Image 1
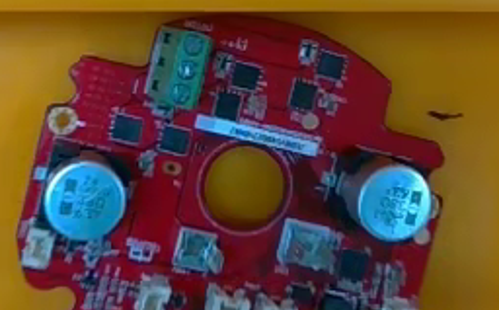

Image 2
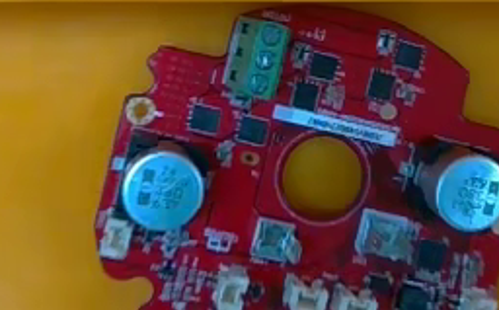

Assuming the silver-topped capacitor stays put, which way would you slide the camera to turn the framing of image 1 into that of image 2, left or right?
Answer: left
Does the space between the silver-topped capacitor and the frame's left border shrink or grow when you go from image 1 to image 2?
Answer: grow
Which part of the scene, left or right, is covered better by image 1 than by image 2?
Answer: right
